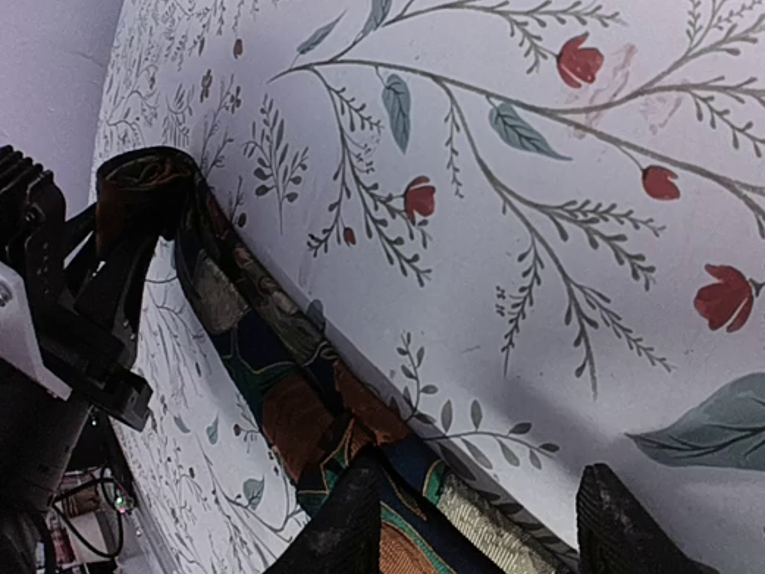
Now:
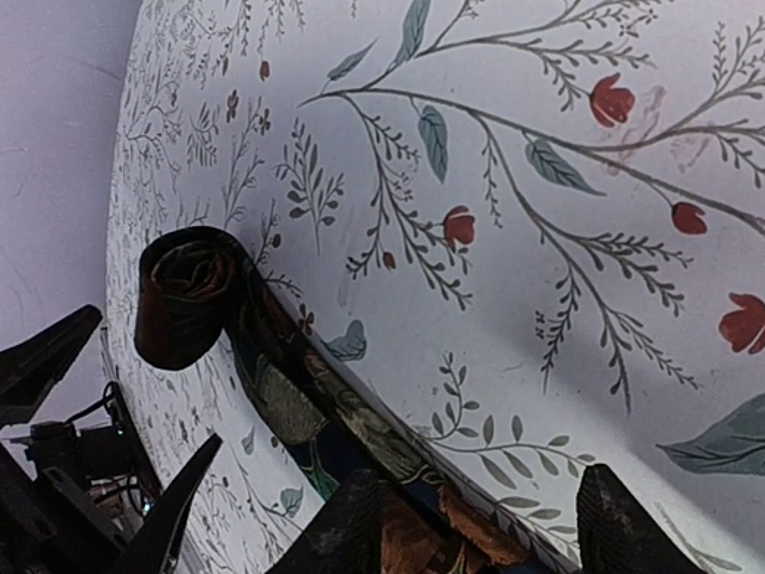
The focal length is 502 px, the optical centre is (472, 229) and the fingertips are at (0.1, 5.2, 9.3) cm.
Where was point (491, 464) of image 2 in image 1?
[449, 453]
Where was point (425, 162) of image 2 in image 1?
[387, 132]
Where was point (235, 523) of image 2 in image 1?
[201, 515]
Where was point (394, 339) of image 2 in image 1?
[353, 320]
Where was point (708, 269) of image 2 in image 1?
[682, 238]
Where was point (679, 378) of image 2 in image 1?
[650, 358]
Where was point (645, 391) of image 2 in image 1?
[613, 373]
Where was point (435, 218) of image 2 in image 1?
[395, 189]
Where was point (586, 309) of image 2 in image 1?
[549, 283]
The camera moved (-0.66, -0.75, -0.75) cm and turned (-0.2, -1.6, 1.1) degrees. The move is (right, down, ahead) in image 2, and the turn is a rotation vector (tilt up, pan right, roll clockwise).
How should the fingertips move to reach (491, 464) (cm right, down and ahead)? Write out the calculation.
Same point in image 1: (449, 453)
Lens distortion: too large to triangulate
Depth ≈ 12.8 cm
Right of the camera ≈ 0.5 cm
Down from the camera ≈ 6.5 cm
From the fingertips = (right, down, depth) − fingertips = (0.5, 6.5, 12.8) − (0.1, 5.2, 9.3) = (0.4, 1.3, 3.5) cm
Between the fingers? no
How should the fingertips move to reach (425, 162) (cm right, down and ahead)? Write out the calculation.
Same point in image 1: (387, 132)
Lens distortion: small
Without the rotation = (387, 132) rotated by (0.2, 1.6, -1.1) degrees = (399, 132)
Disparity in y = 132 − 162 = -30 px
Pixels from centre = 132 − 229 = -97 px
Depth = (focal length × move down − pixels from centre × move ahead) ÷ disparity = (502 × (-0.75) − (-97) × (-0.75)) ÷ (-30) = (-376.5 − 72.75) ÷ (-30) = -449.25 ÷ (-30) = 15.0 cm
Right of the camera = (x − centre x) × depth ÷ focal length = (425 − 472) × 15.0 ÷ 502 = -1.4 cm
Down from the camera = (y − centre y) × depth ÷ focal length = (162 − 229) × 15.0 ÷ 502 = -2.0 cm
From the fingertips = (right, down, depth) − fingertips = (-1.4, -2.0, 15.0) − (0.1, 5.2, 9.3) = (-1.5, -7.2, 5.7) cm
Between the fingers? no
